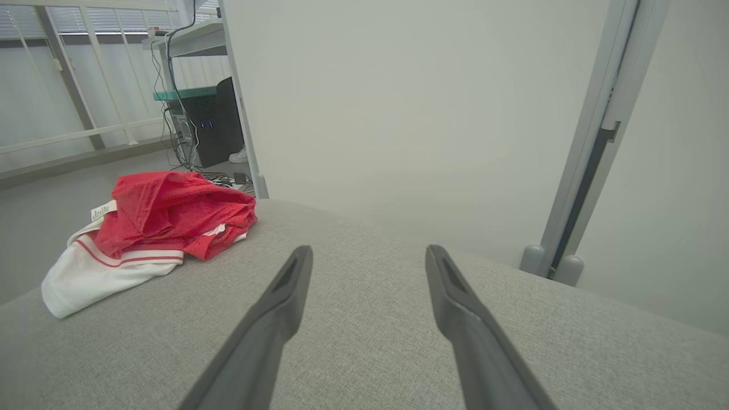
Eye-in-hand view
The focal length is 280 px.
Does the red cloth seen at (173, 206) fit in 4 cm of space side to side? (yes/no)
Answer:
no
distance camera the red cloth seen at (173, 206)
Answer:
35.8 cm
